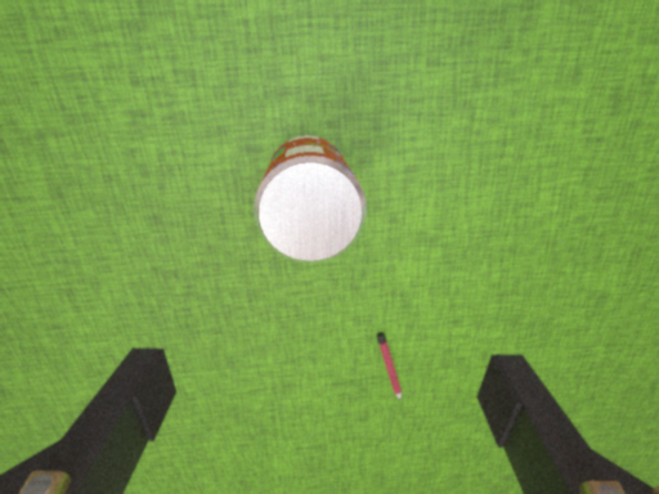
Along the camera's optical axis, how much farther is the pen near column 389, row 363 than the spot at pixel column 193, row 58? No need to be exact. -> ~140 mm.
Relative to the camera, is the spot at pixel column 546, row 140 farther off than the can near column 309, row 201? -> Yes.
dist the can near column 309, row 201 to the spot at pixel column 193, row 58? No need to be exact. -> ~166 mm.
Which is nearest the camera out of the spot at pixel column 22, row 182 and the spot at pixel column 193, row 340? -> The spot at pixel column 22, row 182.
